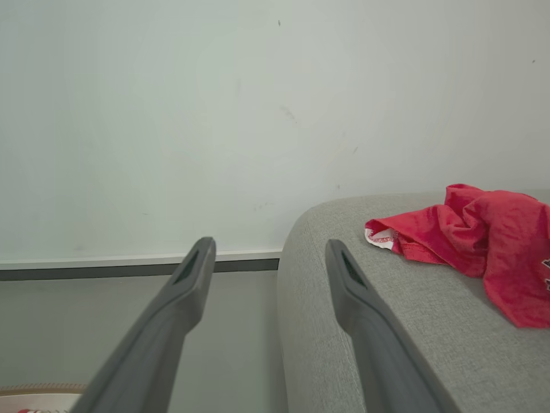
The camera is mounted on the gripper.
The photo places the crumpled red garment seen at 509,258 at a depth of 0.217 m.
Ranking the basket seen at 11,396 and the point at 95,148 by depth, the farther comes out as the point at 95,148.
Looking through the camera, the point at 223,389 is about 0.504 m away.
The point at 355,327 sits 0.077 m from the camera.
